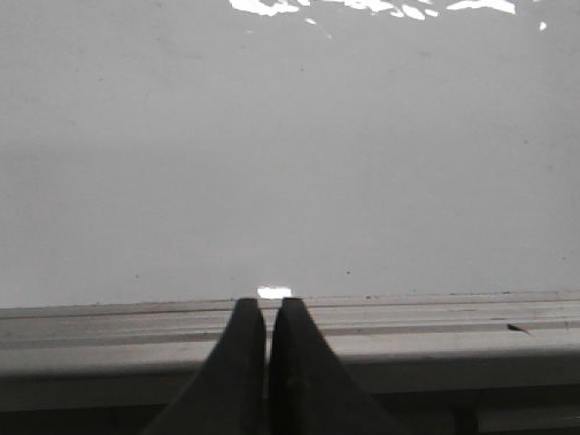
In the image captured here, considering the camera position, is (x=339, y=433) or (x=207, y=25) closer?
(x=339, y=433)

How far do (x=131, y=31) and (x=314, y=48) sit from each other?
0.060 m

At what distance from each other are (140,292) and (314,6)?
4.30 inches

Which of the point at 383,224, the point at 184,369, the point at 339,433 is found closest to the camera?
the point at 339,433

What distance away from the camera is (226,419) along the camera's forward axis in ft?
0.241

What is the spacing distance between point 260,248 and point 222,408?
0.348ft

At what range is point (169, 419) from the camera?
0.073 m

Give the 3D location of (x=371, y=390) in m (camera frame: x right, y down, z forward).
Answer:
(0.024, 0.051, 0.172)

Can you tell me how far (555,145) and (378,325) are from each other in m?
0.084

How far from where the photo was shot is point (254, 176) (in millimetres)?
182

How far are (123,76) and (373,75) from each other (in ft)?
0.270

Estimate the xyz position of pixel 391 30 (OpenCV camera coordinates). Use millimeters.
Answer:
(34, -63, 190)

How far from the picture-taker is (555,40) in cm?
19.5

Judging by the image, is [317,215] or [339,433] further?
[317,215]

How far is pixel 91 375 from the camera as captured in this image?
16.0 centimetres

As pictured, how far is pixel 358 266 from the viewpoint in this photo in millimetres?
183

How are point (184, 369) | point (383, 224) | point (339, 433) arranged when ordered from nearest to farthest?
point (339, 433) → point (184, 369) → point (383, 224)

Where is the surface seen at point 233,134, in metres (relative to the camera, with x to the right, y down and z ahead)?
(-0.018, -0.027, 0.182)

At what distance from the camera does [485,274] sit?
0.186 m

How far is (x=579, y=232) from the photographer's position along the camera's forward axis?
190 millimetres

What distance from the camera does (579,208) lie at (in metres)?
0.190

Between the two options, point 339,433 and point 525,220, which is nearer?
point 339,433

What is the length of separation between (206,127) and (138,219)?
0.036m
